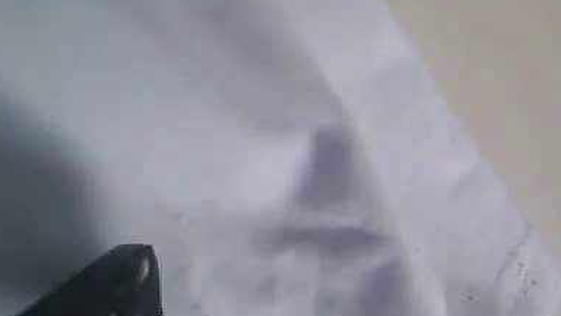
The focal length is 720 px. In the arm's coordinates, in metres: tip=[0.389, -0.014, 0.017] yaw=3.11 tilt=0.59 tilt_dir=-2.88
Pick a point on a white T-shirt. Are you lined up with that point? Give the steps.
White T-shirt: pixel (170, 65)
Where the gripper would land: (280, 218)
Error right in the picture ≈ -0.021 m
Error up in the picture ≈ 0.034 m
Picture right, in the arm's axes = (cos(yaw), sin(yaw)) = (cos(3.11), sin(3.11)) = (-1.000, 0.032)
Picture up, in the arm's axes = (-sin(yaw), cos(yaw)) = (-0.032, -1.000)
Move = error right * picture right + error up * picture up = -0.021 * (-1.000, 0.032) + 0.034 * (-0.032, -1.000) = (0.020, -0.035) m
New position = tip + move = (0.389, -0.014) + (0.020, -0.035) = (0.409, -0.049) m
Length of the move = sqrt(0.020^2 + (-0.035)^2) = 0.040 m
Lined up (within 0.02 m)? 0.040 >= 0.02, so no
